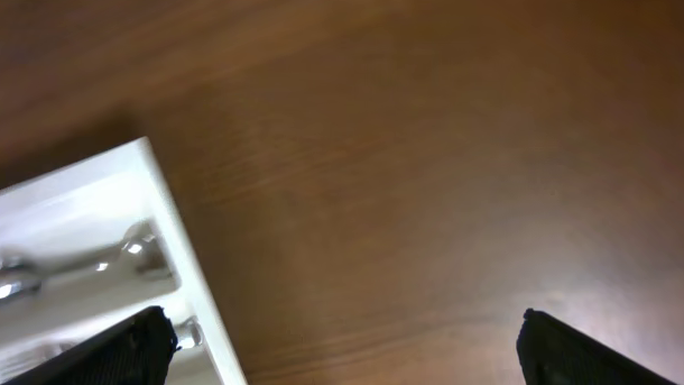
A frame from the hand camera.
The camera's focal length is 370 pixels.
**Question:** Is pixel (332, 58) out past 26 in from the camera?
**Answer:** nope

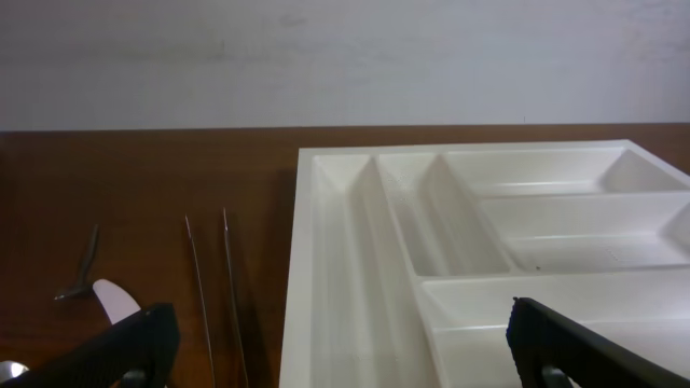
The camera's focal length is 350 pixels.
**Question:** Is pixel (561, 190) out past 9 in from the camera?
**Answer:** yep

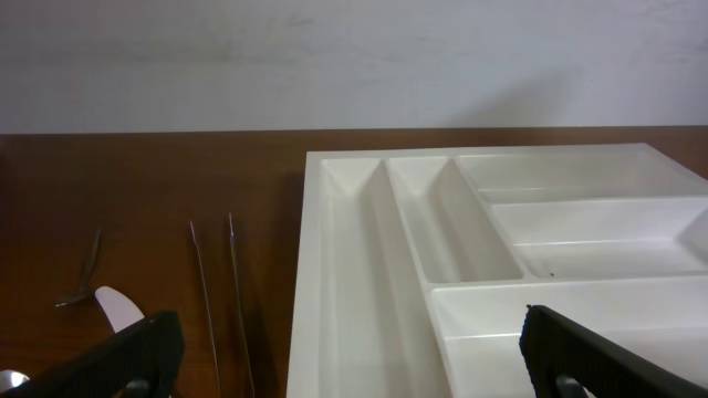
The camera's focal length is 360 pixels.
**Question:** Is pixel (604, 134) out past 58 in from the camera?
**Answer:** nope

